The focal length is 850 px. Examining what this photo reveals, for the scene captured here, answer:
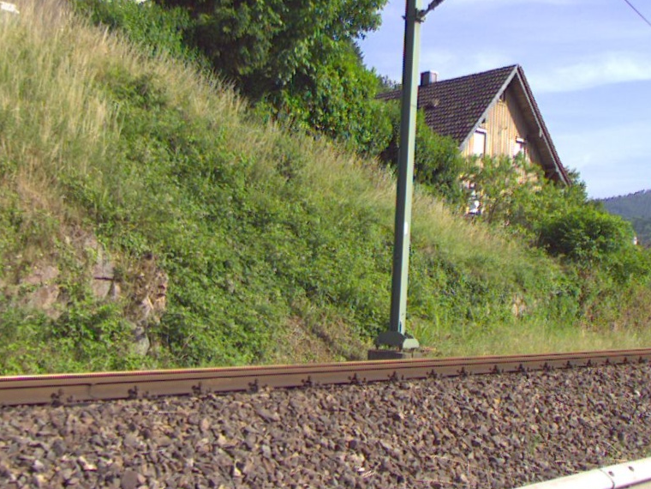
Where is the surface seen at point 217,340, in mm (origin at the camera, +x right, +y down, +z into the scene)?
(-1588, 1338, 12271)

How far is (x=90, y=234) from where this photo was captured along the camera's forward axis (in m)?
11.7

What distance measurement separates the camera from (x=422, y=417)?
21.7ft

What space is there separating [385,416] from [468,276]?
19.0 metres

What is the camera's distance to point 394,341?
49.5 feet

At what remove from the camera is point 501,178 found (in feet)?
117

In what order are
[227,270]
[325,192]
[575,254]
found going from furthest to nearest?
[575,254] > [325,192] > [227,270]

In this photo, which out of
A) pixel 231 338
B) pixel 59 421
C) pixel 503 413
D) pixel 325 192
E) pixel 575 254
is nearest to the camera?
pixel 59 421

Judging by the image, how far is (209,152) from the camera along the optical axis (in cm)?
1738

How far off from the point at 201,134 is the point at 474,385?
11.9 m

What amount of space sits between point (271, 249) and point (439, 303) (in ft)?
26.3

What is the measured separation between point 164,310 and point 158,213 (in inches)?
73.1

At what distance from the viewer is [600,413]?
8.36 meters

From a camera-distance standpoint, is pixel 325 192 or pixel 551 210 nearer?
pixel 325 192

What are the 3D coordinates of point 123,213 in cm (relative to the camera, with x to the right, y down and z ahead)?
(-291, -44, 1213)

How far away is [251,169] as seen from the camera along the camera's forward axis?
18.6 m

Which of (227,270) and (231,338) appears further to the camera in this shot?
(227,270)

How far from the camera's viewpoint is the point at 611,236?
3227 centimetres

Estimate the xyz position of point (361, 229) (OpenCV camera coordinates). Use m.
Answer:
(0.84, -0.33, 21.01)

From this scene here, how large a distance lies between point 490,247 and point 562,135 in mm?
19325

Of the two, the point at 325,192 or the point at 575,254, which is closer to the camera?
the point at 325,192

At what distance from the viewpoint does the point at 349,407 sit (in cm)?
630

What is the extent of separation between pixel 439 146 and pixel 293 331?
58.2ft
